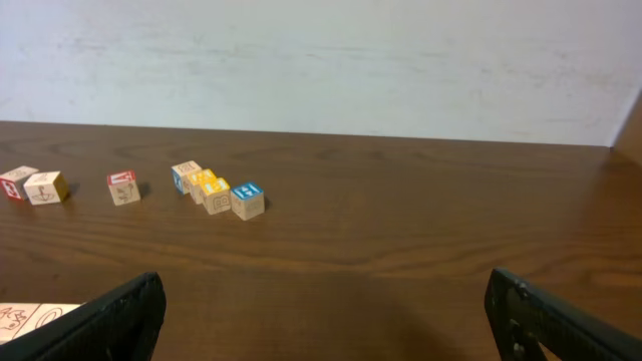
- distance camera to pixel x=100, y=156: 50 centimeters
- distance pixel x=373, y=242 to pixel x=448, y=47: 36 centimeters
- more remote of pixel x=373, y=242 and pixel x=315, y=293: Pixel x=373, y=242
